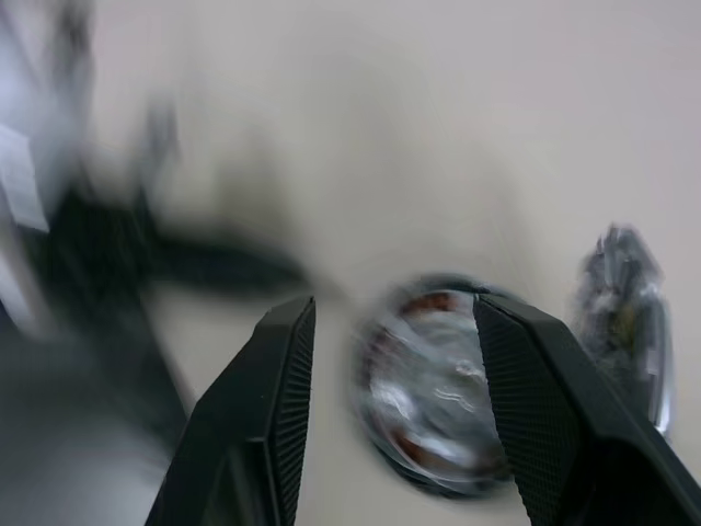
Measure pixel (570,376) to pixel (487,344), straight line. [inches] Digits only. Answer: 1.2
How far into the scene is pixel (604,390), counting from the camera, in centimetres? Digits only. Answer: 6.3
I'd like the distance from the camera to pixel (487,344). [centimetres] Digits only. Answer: 9.5
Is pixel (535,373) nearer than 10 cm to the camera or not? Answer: yep
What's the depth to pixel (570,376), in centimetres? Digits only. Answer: 6.4
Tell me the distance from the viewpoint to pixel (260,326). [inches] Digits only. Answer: 3.2
